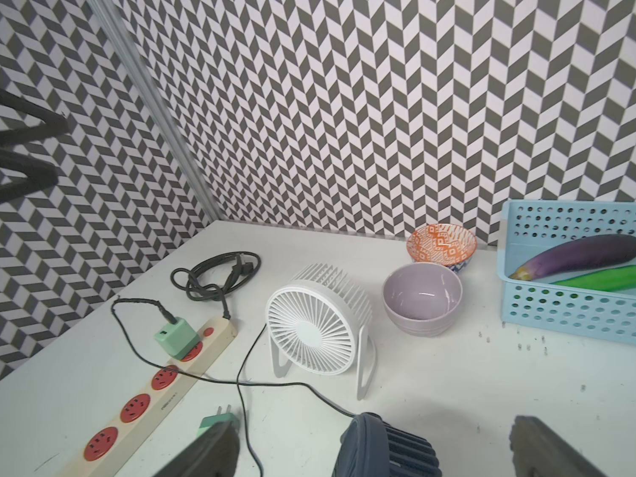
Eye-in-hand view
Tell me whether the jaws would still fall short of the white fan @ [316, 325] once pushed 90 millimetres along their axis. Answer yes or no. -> yes
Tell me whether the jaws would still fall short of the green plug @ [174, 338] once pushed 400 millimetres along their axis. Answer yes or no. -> no
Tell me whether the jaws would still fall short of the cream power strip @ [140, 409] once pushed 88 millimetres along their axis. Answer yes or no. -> yes
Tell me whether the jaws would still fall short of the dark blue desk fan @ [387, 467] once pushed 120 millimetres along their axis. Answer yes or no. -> no
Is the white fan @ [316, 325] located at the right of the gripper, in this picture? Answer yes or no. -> no
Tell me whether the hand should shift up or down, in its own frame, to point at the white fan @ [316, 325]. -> down
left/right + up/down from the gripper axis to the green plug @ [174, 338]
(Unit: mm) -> left 265 millimetres, down 186 millimetres
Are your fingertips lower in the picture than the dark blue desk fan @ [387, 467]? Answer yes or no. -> no
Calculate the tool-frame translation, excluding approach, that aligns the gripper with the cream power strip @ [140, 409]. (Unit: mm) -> left 286 millimetres, down 239 millimetres
